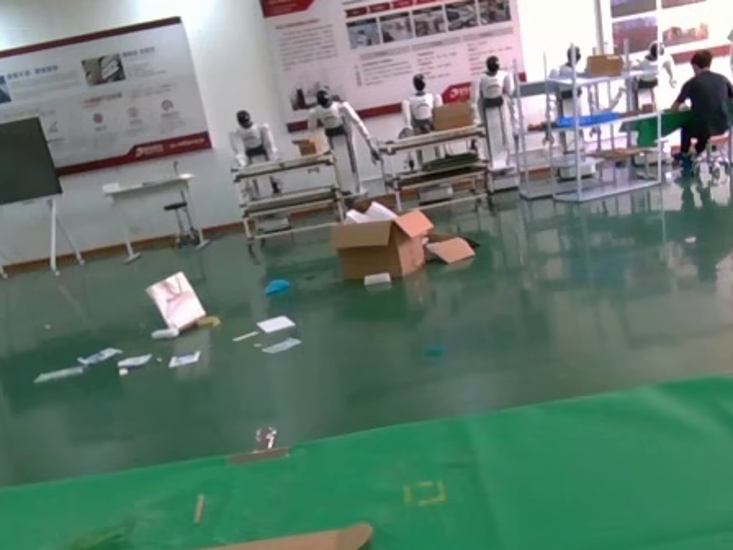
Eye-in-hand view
closest to cam between the spot at pixel 48,403 and the spot at pixel 475,156? Answer in a sentence.

The spot at pixel 48,403 and the spot at pixel 475,156 differ in depth, and the closer of them is the spot at pixel 48,403.

How far is the spot at pixel 210,331 away from the spot at pixel 437,182, in meters? Answer in a sentence.

The straight-line distance between the spot at pixel 210,331 and the spot at pixel 437,182 is 3.36 meters.

What's the range from the camera to the spot at pixel 697,284, in meters? Answer in a sentence.

Relative to the camera, the spot at pixel 697,284 sits at a depth of 3.56 meters.

Range to the spot at pixel 210,331, in meters? Answer in a sentence.

The camera sees the spot at pixel 210,331 at a depth of 4.21 meters.

What is the depth separation between the spot at pixel 331,303 and the spot at pixel 730,43, the farther of the two, in meters? Answer in a sentence.

From the viewpoint, the spot at pixel 730,43 is farther than the spot at pixel 331,303 by approximately 1.91 meters.

depth of the spot at pixel 437,182
(Unit: meters) Answer in a sentence.

The distance between the lens and the spot at pixel 437,182 is 6.75 meters.

